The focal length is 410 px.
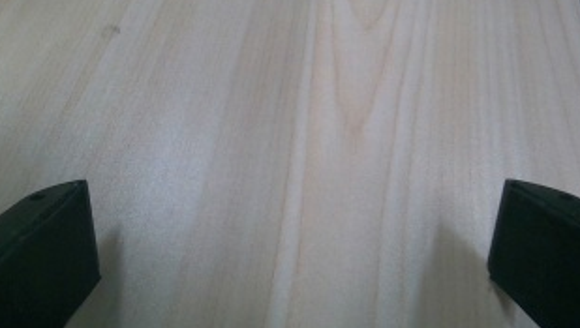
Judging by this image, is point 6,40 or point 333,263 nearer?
point 333,263

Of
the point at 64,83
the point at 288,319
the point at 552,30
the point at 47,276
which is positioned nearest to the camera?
the point at 47,276

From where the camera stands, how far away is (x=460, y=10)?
0.14 meters

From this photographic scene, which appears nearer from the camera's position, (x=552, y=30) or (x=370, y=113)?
(x=370, y=113)

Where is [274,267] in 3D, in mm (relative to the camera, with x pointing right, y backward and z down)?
(-4, -96, 24)

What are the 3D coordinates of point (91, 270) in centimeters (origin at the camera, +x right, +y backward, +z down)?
(-4.4, -8.5, 2.4)

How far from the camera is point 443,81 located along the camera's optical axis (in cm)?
12.7

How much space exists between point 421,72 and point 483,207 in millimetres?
44

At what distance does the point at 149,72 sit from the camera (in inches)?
4.69

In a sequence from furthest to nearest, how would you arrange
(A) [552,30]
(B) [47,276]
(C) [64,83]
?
(A) [552,30] > (C) [64,83] > (B) [47,276]

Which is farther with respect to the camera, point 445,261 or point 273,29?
point 273,29

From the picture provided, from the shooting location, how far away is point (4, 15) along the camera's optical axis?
12.5 centimetres

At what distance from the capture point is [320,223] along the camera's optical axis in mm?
102

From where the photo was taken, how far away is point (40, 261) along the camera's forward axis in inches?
2.47

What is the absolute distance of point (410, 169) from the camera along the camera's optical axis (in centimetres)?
11.2

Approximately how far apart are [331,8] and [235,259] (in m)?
0.09

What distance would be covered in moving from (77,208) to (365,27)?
10.3cm

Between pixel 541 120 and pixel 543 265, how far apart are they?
6.4cm

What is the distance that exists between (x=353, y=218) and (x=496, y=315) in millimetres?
38

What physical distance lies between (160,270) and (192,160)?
0.099 feet

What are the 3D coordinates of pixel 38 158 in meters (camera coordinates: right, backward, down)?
(-0.068, -0.103, -0.002)

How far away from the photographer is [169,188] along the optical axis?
10.3cm

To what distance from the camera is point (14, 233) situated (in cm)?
6.0
